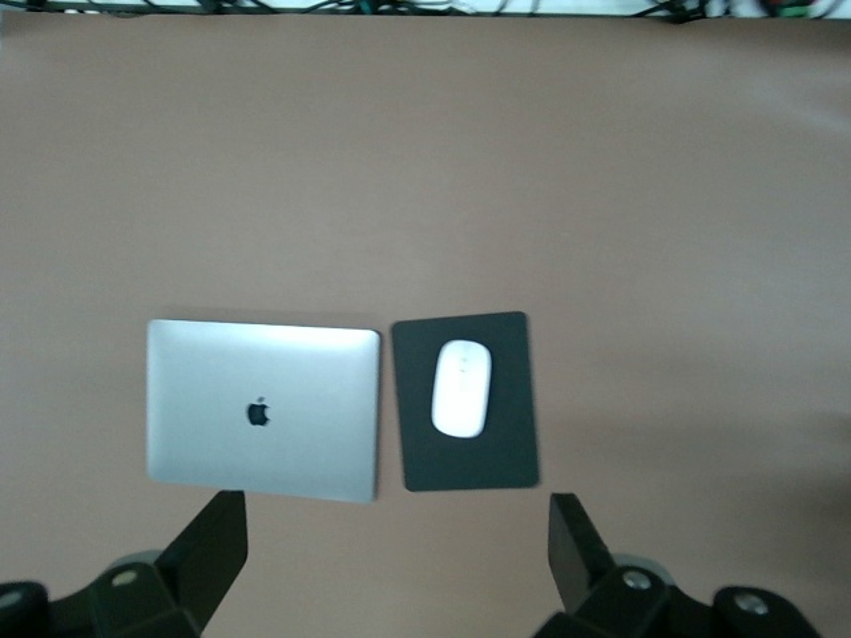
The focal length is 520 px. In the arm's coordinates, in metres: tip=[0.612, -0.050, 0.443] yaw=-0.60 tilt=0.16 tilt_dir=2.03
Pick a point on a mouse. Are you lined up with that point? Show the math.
Mouse: pixel (462, 387)
Where the gripper would land: (475, 375)
Error right in the image ≈ -0.016 m
Error up in the image ≈ -0.014 m
Image right, in the arm's axes = (cos(yaw), sin(yaw)) = (cos(-0.60), sin(-0.60)) = (0.825, -0.565)
Image up, in the arm's axes = (-sin(yaw), cos(yaw)) = (0.565, 0.825)
Move = error right × image right + error up × image up = -0.016 × (0.825, -0.565) + (-0.014) × (0.565, 0.825) = (-0.021, -0.003) m
New position = tip + move = (0.612, -0.050) + (-0.021, -0.003) = (0.591, -0.053) m
Distance to move = √((-0.021)² + (-0.003)²) = 0.021 m
Lined up (within 0.02 m)? 0.021 ≥ 0.02, so no
